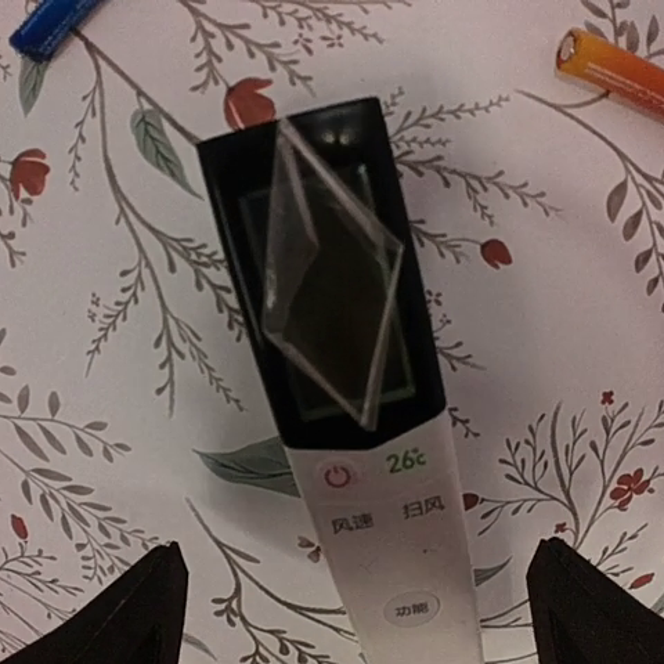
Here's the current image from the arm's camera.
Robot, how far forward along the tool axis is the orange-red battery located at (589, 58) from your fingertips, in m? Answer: 0.03 m or so.
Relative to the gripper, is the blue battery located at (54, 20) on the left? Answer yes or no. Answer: yes
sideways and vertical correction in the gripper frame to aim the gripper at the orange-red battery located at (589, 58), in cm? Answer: Aligning the claw with the orange-red battery located at (589, 58) in the end effector's frame takes 5 cm to the right and 10 cm up.
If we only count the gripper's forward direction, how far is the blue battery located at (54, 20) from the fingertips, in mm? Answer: About 29 mm, forward only.
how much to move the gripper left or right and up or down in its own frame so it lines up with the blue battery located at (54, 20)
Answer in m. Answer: In the gripper frame, pointing the fingers straight at the blue battery located at (54, 20) calls for a shift of 0.06 m to the left and 0.12 m up.
